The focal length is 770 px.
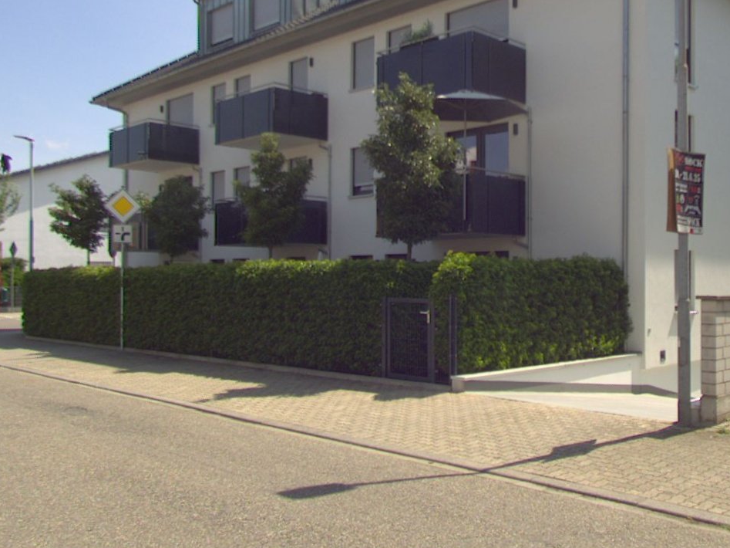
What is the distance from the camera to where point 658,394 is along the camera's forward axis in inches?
479

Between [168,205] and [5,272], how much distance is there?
25190mm

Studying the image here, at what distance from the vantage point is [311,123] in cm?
2103

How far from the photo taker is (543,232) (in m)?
15.7

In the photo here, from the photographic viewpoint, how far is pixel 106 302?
1918 cm

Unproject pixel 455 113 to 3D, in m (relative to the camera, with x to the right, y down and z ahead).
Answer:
(1.91, -3.29, 15.99)

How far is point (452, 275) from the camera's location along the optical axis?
11.0m

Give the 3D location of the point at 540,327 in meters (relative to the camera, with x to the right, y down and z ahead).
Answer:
(2.86, 0.85, 12.29)

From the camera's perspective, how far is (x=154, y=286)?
17.4 meters

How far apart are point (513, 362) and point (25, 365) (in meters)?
9.55

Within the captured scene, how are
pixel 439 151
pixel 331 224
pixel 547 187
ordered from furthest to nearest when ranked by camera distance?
pixel 331 224 > pixel 547 187 > pixel 439 151

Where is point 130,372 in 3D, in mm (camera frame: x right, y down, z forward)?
(-4037, 1663, 14031)

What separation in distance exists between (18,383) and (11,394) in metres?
1.62

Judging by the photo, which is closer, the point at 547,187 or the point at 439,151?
the point at 439,151

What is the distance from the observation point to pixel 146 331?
58.4ft

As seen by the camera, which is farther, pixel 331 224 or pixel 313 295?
pixel 331 224

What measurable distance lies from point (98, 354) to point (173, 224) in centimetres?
355

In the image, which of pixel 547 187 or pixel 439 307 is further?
pixel 547 187

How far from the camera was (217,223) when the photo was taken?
25455 mm

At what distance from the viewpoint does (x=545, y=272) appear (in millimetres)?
12316

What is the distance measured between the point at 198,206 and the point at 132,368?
224 inches

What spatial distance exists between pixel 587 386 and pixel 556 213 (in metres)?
4.15

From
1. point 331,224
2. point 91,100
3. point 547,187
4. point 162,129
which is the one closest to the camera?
point 547,187
